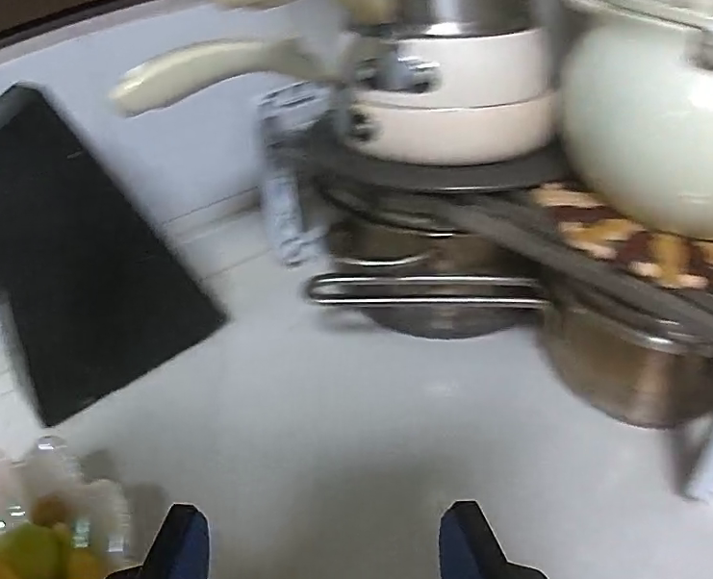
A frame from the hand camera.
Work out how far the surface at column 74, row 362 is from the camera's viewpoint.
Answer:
38.1cm.
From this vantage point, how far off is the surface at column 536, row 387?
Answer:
39.5cm.
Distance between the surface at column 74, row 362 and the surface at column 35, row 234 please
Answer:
10.2cm.
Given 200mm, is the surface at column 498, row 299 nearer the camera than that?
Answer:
No.
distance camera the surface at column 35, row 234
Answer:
32.7cm.
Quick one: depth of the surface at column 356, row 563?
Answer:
29.3cm.
